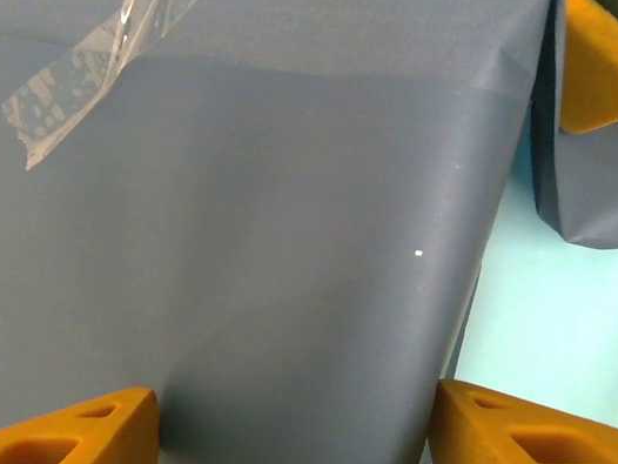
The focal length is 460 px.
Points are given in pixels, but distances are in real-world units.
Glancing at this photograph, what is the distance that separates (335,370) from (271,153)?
4.0cm

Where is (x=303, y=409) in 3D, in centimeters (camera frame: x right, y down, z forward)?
(-0.1, 3.1, 7.8)

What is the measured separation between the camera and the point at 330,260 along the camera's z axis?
79 millimetres

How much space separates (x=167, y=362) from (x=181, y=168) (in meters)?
0.04

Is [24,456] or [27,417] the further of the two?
[27,417]

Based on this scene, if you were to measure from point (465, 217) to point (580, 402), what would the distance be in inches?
3.60

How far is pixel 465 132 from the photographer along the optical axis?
0.239 ft

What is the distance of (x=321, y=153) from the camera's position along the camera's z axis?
80 mm

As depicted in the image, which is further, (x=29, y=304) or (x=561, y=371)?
(x=561, y=371)

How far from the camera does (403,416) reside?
0.243 feet

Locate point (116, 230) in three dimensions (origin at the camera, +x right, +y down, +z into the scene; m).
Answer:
(-0.041, 0.000, 0.095)

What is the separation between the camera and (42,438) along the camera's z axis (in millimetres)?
70

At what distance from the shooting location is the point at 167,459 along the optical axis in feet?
0.29

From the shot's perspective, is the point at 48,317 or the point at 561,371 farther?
the point at 561,371

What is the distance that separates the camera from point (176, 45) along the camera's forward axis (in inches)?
3.56

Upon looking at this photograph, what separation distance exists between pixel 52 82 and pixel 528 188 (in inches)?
5.02

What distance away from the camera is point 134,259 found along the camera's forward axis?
93 mm

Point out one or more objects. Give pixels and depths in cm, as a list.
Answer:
- tape strip (92, 51): 9.8 cm
